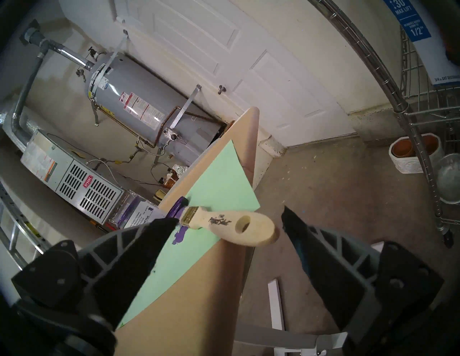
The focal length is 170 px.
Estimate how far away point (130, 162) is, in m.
2.077
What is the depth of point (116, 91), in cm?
154.3
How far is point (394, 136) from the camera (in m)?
0.771
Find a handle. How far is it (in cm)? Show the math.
Position in the image: (239, 224)
Opposite edges: (231, 242), (237, 210)
Size in the image = sqrt((237 - 231)^2 + (242 - 210)^2) = 33 px
Real size: about 2.0 cm
Distance = focal length * real size / size in the image = 170 * 2.0 / 33 = 10.3 cm
